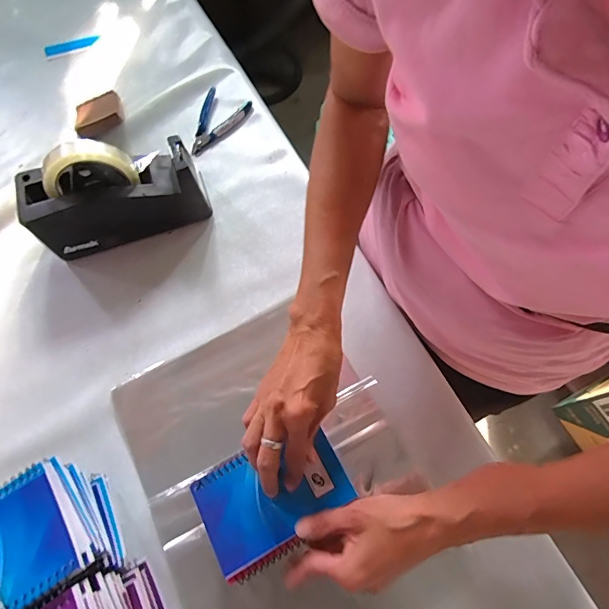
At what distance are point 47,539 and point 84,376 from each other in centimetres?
19.3

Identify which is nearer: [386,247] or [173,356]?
[386,247]

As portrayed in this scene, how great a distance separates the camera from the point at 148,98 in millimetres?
637

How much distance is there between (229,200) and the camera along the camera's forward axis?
562 millimetres

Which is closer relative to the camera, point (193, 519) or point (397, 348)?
point (193, 519)

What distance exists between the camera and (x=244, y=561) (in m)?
0.346

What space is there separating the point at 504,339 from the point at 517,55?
26.7 centimetres

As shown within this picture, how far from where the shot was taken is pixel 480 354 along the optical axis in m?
0.425

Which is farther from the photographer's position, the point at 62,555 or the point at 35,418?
the point at 35,418

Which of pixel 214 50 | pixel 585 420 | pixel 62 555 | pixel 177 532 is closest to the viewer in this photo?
pixel 62 555

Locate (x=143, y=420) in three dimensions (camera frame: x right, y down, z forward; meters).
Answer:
(-0.174, 0.125, 0.435)

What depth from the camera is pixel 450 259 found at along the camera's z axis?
1.155 feet

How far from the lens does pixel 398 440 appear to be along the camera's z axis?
0.436m

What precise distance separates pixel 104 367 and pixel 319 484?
28.5 cm

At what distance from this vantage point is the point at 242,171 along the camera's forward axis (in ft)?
1.923

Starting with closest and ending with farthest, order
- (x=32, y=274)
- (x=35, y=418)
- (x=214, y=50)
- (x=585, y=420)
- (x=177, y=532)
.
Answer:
(x=177, y=532)
(x=35, y=418)
(x=32, y=274)
(x=214, y=50)
(x=585, y=420)

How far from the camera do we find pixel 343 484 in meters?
0.366

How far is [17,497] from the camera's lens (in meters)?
0.329

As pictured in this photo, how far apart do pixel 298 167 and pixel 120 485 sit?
1.482 feet

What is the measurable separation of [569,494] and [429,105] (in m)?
0.266

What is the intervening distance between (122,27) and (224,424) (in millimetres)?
742

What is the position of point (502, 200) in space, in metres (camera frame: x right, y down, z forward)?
(0.111, -0.058, 0.226)

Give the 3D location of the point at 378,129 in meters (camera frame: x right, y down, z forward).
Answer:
(0.066, -0.157, 0.364)
